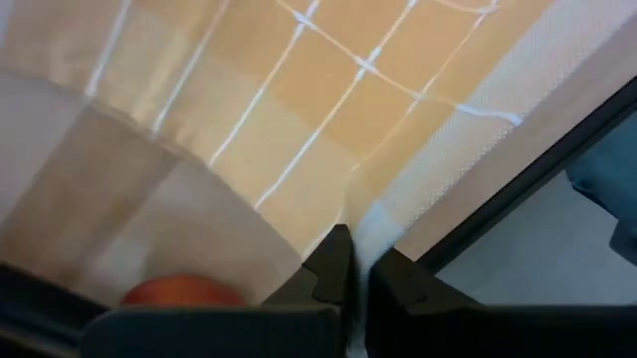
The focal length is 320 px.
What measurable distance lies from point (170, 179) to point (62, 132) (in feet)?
0.165

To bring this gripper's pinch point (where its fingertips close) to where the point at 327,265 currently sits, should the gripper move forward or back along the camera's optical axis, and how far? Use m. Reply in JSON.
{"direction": "back", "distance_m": 0.035}

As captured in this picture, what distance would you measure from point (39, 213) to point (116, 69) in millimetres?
88

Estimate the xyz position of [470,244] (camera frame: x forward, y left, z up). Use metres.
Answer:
(0.210, -0.098, -0.041)

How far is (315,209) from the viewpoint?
182mm

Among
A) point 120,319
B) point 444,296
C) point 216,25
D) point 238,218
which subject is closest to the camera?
point 120,319

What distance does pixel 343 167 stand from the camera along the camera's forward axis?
174 mm

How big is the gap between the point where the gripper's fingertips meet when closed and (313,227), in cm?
7.9

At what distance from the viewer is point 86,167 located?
0.155m

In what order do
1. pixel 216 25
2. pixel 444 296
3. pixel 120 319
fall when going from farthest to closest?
pixel 216 25 > pixel 444 296 > pixel 120 319

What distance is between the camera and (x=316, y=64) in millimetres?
149

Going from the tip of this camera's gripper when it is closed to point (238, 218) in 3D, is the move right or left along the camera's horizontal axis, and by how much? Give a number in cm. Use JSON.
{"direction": "left", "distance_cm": 5.6}

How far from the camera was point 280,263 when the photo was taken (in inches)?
7.72

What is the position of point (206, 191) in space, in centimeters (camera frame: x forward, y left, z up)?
(17.0, 6.0, -0.5)

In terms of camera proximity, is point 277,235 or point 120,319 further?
point 277,235

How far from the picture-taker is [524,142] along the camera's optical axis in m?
0.183

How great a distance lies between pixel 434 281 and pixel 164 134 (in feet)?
0.453

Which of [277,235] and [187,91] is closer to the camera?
[187,91]

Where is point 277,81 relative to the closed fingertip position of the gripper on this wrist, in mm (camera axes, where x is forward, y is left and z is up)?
(41, 31, 66)

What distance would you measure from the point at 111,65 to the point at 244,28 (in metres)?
0.059

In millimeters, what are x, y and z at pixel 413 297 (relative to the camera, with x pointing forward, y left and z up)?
(60, -17, -22)

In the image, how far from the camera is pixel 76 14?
0.128m

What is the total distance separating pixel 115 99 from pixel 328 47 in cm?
9.9

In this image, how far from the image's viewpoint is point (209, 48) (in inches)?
5.53

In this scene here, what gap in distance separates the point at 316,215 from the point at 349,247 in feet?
0.323

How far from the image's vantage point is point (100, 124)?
0.483 feet

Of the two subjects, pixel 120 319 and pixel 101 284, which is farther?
pixel 101 284
